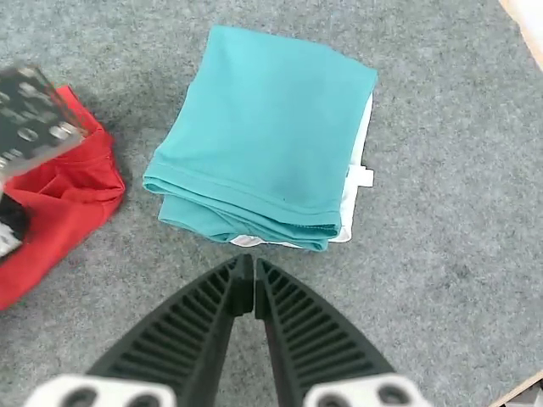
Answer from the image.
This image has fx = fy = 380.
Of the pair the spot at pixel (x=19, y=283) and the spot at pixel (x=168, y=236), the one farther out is the spot at pixel (x=168, y=236).
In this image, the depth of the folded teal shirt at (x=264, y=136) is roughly 29.3cm.
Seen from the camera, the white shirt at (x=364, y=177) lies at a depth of 30.8cm.
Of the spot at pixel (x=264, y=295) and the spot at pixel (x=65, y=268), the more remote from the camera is the spot at pixel (x=65, y=268).
